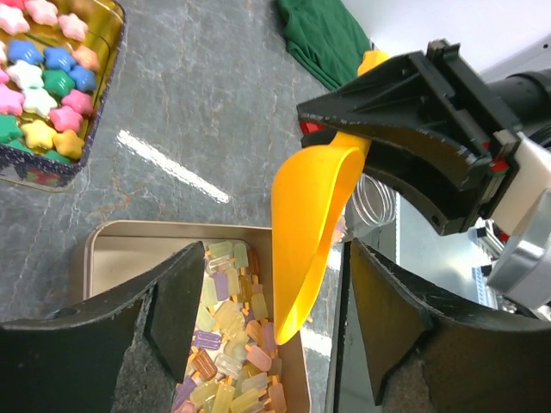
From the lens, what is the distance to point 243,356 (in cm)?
33.0

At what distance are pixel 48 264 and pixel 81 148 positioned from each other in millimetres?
95

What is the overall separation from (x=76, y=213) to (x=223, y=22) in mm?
342

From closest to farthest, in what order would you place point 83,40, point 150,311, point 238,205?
point 150,311
point 83,40
point 238,205

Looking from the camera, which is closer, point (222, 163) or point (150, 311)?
point (150, 311)

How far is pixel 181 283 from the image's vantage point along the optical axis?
114 mm

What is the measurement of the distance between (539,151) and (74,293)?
1.003 feet

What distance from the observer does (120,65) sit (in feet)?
1.123

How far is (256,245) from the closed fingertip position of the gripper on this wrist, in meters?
0.235

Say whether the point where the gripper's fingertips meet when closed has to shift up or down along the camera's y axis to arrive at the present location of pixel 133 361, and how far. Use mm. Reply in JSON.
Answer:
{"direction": "down", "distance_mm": 17}

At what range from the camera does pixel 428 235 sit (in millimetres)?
709

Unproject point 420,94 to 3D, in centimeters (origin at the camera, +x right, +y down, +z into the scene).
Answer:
(8.7, -7.0, 20.8)

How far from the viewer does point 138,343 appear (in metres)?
0.081

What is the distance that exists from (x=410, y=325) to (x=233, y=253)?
297mm

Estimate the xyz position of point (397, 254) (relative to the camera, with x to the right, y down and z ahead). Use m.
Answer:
(0.206, 0.082, 0.595)

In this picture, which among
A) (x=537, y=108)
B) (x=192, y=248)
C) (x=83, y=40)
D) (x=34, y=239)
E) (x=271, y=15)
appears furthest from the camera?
(x=271, y=15)

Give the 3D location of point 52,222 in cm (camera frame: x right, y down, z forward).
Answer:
(-17.9, 1.2, 26.2)

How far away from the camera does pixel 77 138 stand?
27.5 centimetres

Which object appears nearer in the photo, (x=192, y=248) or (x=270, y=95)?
(x=192, y=248)

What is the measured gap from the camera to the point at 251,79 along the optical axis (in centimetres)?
47.6

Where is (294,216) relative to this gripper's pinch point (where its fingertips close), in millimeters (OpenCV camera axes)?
(9, -14, 15)

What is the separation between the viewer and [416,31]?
786 millimetres

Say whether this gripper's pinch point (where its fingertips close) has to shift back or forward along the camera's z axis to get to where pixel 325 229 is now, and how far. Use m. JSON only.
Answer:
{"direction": "forward", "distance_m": 0.063}

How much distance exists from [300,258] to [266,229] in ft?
0.606

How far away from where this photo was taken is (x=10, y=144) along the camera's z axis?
24.2 centimetres

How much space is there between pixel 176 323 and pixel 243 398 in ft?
0.806
